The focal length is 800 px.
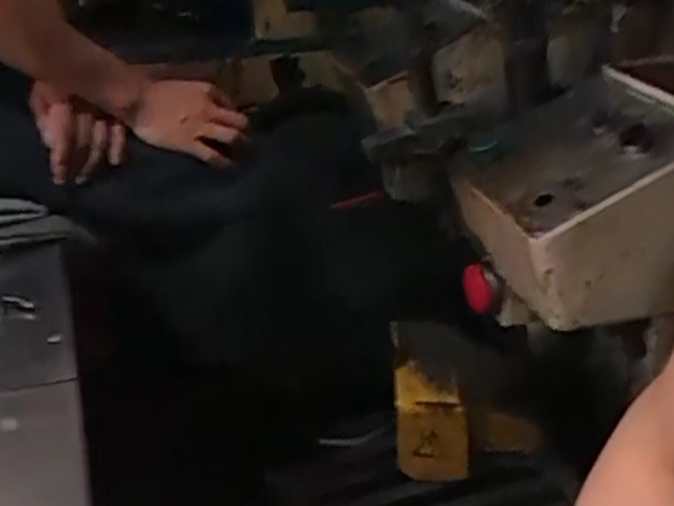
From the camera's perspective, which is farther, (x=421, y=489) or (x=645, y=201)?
(x=421, y=489)

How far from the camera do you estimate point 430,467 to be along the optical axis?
1223 mm

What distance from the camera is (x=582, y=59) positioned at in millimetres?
1370

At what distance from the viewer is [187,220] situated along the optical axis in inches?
39.23

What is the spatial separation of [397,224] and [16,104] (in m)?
0.67

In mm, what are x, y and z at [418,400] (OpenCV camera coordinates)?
(122, 220, 1202)

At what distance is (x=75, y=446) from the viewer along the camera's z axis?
0.76 m

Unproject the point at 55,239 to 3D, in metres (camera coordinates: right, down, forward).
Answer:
(-0.324, -0.016, 0.917)

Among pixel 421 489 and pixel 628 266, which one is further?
pixel 421 489

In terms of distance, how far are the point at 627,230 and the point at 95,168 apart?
2.036ft

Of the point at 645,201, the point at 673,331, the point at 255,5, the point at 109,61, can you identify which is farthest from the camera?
the point at 255,5

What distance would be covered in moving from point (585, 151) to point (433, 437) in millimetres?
502

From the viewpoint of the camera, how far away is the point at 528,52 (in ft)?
4.24

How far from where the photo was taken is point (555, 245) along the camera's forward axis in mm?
837

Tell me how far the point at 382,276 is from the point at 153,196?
50.6cm

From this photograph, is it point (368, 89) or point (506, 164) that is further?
point (368, 89)

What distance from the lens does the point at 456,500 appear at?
1.20 meters

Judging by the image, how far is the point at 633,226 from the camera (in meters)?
0.86

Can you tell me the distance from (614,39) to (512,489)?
77.6cm

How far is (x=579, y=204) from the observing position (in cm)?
83.3

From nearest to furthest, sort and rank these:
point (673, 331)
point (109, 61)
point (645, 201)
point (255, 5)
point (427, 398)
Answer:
point (645, 201) → point (109, 61) → point (427, 398) → point (673, 331) → point (255, 5)

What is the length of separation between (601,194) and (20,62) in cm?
71.4

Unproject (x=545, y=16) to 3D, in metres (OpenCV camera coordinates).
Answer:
(0.337, -0.382, 1.310)
